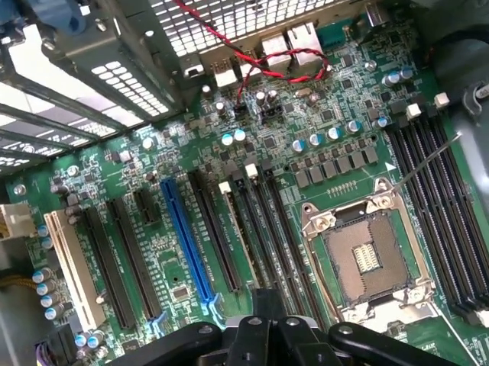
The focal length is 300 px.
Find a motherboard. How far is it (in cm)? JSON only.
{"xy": [226, 200], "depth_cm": 21.5}
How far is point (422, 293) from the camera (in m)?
0.212
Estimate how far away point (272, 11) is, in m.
0.167
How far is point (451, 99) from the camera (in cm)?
21.0
